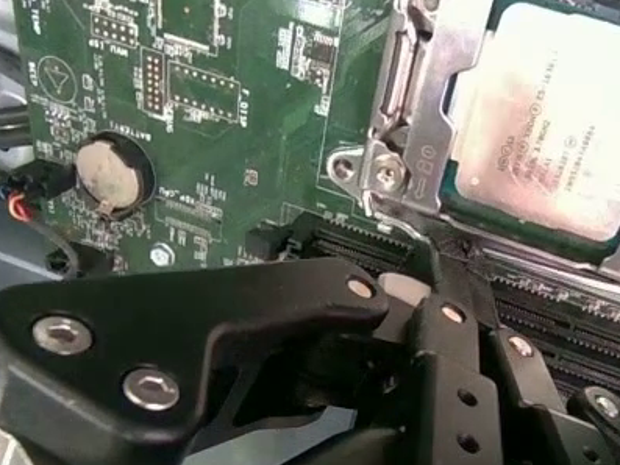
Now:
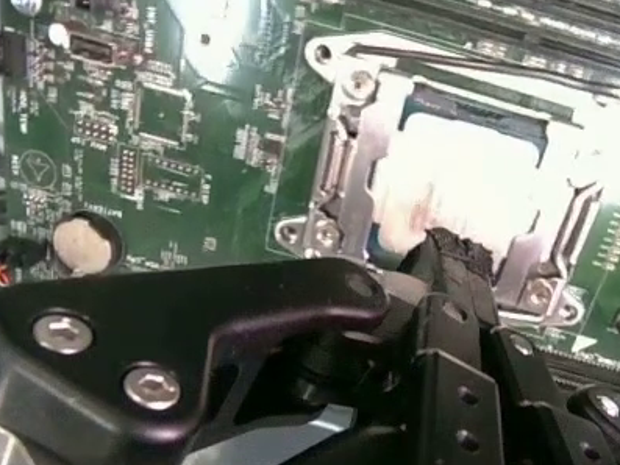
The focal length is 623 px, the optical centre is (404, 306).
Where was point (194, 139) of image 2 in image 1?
[227, 42]
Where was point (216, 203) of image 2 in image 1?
[256, 127]
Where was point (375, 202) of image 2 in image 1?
[453, 131]
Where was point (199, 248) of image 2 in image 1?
[239, 183]
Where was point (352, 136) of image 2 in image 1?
[424, 38]
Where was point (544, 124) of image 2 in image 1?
out of view
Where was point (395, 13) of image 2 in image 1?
out of view
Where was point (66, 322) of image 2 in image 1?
on the gripper
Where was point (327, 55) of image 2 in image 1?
out of view
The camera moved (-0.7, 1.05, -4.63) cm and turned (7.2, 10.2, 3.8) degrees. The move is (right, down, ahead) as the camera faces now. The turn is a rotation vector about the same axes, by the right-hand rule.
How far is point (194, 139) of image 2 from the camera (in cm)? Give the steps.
Match in image 1: (227, 42)
Lens distortion: small
Corrected for the turn = (227, 42) rotated by (-7.2, -10.2, -3.8) degrees = (95, 131)
Shift in x = 95 - 194 = -99 px
Pixels from centre = 95 - 404 = -309 px
Depth = (focal length · move right - pixels from centre · move ahead) / shift = (623 · (-0.7) - (-309) · (-4.63)) / (-99) = (-436.1 - 1430.67) / (-99) = -1866.77 / (-99) = 18.9 cm
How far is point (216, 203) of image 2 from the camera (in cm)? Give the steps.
Match in image 1: (256, 127)
Lens distortion: small
Corrected for the turn = (256, 127) rotated by (-7.2, -10.2, -3.8) degrees = (129, 215)
Shift in x = 129 - 216 = -87 px
Pixels from centre = 129 - 404 = -275 px
Depth = (focal length · move right - pixels from centre · move ahead) / shift = (623 · (-0.7) - (-275) · (-4.63)) / (-87) = (-436.1 - 1273.25) / (-87) = -1709.35 / (-87) = 19.6 cm
